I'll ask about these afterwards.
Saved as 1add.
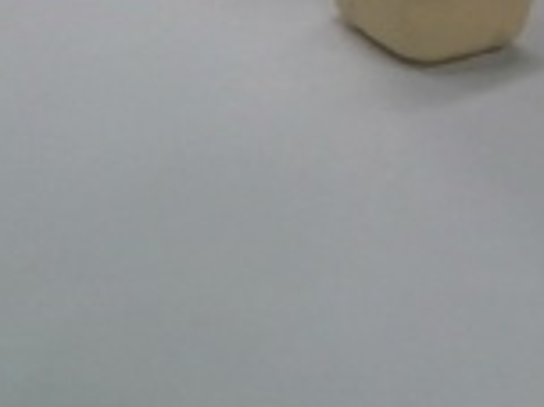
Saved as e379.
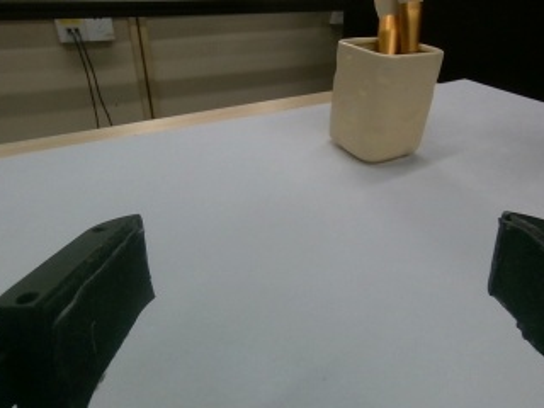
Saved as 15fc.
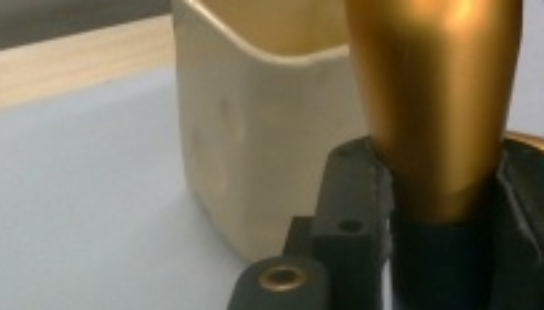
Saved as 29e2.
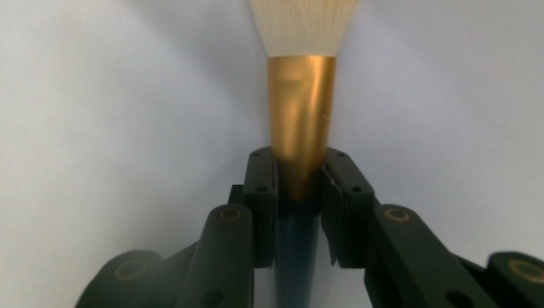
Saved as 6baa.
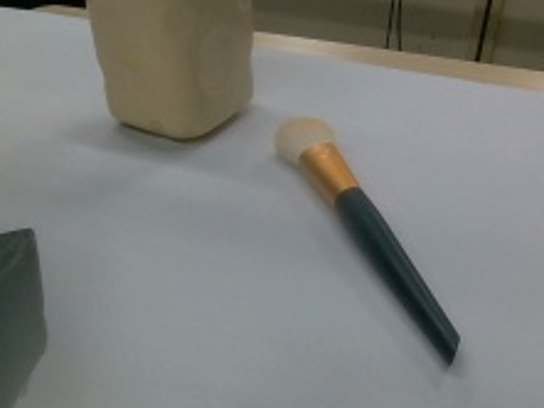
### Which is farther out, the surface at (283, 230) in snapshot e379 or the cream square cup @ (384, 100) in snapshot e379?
The cream square cup @ (384, 100) in snapshot e379

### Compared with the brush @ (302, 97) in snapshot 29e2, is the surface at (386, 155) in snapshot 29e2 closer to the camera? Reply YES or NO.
NO

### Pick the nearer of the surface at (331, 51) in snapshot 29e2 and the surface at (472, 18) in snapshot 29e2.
The surface at (331, 51) in snapshot 29e2

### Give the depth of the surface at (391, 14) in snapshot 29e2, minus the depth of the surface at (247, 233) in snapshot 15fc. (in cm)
-15.0 cm

